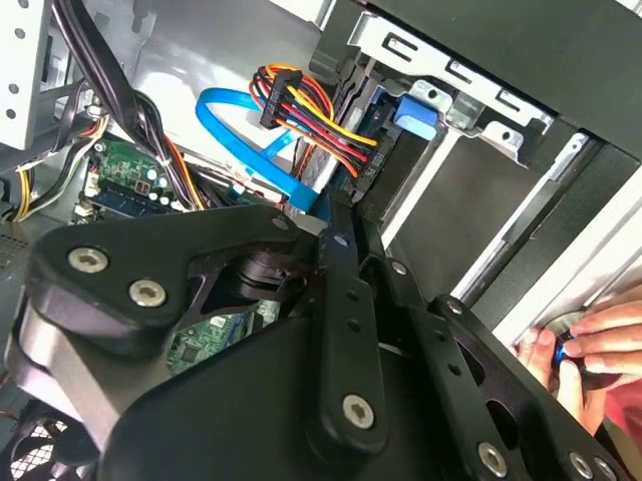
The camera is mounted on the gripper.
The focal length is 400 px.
* **the point at (283, 246)-the point at (280, 105) closer to camera:** The point at (283, 246).
* **depth to the point at (636, 352):** 351 millimetres.
* **d(the point at (567, 201), the point at (215, 82)):** 247 millimetres.
* **the point at (567, 201) distance from viewpoint:** 156 millimetres.
* **sensor-to-point at (294, 319) distance:** 87 millimetres.
* **depth to the point at (77, 437):** 325 millimetres.
* **distance from camera to the point at (215, 82):** 297 millimetres.
